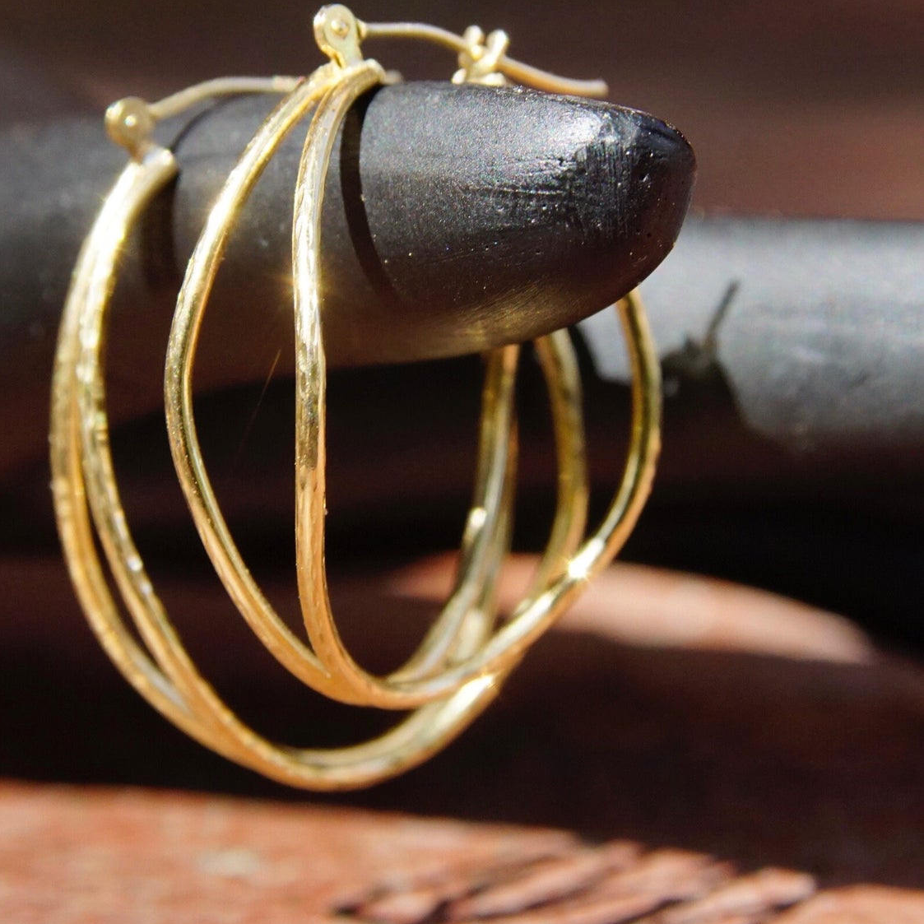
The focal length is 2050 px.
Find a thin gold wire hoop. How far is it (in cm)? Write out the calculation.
Pixel: (117, 541)
Opposite edges: (111, 126), (408, 762)
Size in pixels = √((408 - 111)² + (762 - 126)²) = 702 px
Real size ≈ 3.0 cm
Depth = focal length × real size / size in pixels = 2050 × 3.0 / 702 = 8.8 cm
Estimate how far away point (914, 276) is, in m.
0.093
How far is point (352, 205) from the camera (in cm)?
8.1
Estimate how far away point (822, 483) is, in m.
0.094
